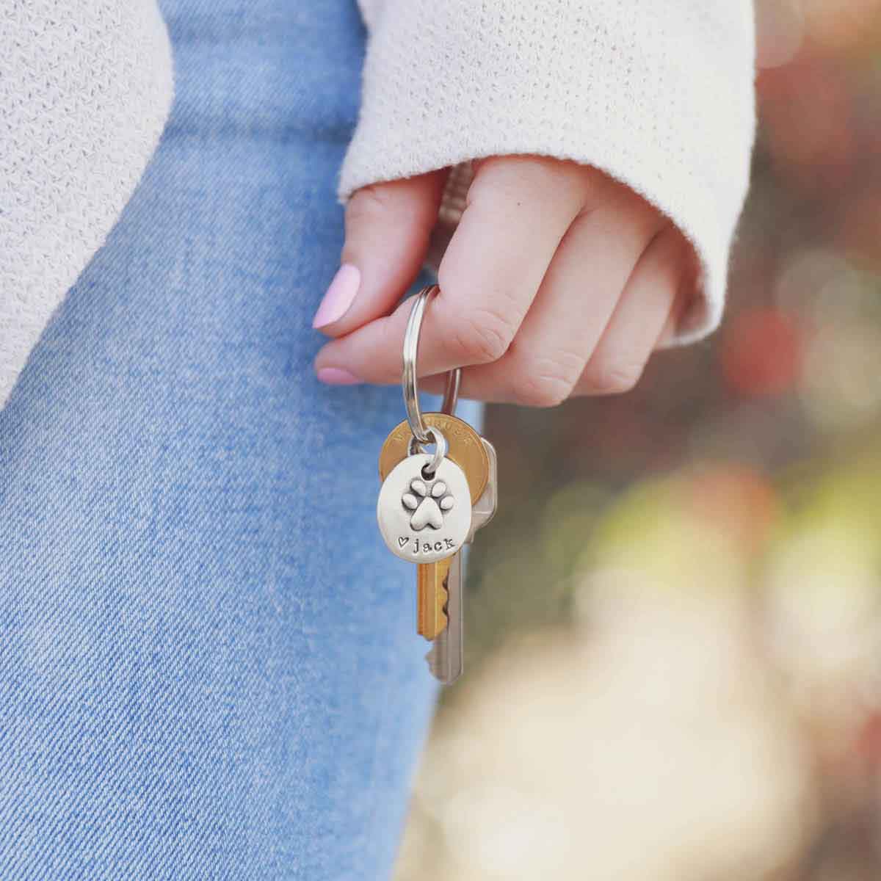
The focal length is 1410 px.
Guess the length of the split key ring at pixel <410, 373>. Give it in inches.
My estimate is 1.3 in.
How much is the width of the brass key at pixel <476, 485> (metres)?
Somewhere near 0.022 m.
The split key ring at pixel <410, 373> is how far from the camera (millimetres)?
Around 298 mm.
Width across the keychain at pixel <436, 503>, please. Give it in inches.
Best guess: 1.0 in.
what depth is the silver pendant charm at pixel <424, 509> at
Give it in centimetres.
30.3 cm from the camera.
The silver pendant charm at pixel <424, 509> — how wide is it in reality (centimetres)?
Maybe 2.0 cm.
